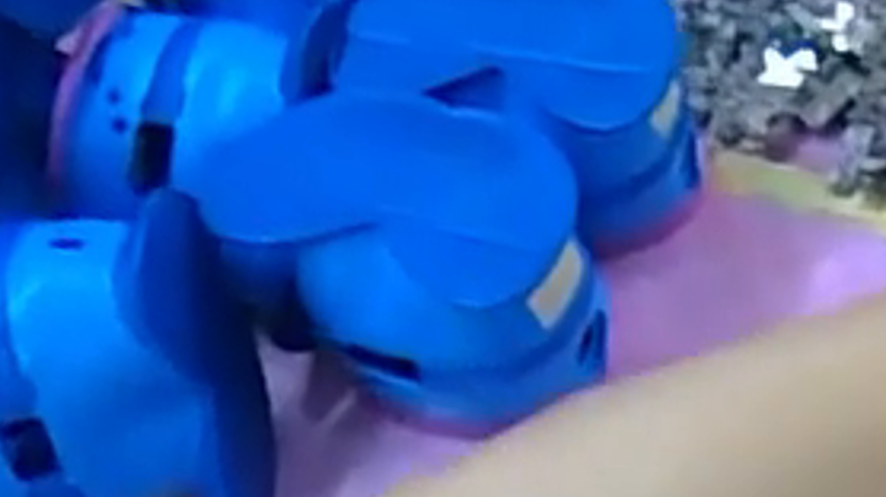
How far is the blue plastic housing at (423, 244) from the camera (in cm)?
48.6
